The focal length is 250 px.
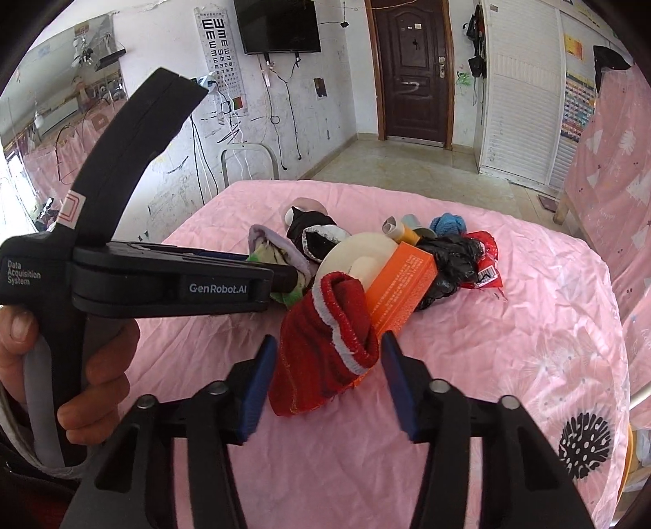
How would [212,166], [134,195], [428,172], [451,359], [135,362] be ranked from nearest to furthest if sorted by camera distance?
1. [451,359]
2. [135,362]
3. [134,195]
4. [212,166]
5. [428,172]

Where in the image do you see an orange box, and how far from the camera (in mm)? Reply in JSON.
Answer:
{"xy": [404, 285], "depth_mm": 136}

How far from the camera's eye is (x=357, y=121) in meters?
2.721

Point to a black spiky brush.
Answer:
[585,445]

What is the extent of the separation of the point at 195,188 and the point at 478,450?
1.336 meters

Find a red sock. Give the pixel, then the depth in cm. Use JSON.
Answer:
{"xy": [326, 351], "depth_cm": 11.7}

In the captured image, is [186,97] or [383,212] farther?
[383,212]

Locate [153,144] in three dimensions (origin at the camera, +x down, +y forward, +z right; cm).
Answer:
(-4.8, 7.2, -6.7)

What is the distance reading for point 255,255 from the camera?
0.162 metres

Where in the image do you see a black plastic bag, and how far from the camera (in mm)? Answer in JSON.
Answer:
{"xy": [449, 261], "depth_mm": 157}

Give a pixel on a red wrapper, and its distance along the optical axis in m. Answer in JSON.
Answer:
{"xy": [485, 261], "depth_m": 0.164}

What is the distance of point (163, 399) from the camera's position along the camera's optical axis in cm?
14.0

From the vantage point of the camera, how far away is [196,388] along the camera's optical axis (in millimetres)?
147

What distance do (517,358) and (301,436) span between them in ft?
0.498

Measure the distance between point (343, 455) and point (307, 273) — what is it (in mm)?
121

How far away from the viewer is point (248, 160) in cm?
137.9

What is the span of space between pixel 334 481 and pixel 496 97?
8.318ft

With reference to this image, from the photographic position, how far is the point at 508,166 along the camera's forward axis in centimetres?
179.4

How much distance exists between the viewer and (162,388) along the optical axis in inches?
5.76

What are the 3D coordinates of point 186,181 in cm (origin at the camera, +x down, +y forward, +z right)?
(-40.8, 103.5, -67.2)

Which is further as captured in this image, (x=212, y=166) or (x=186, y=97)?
(x=212, y=166)

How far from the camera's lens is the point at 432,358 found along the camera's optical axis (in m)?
0.146
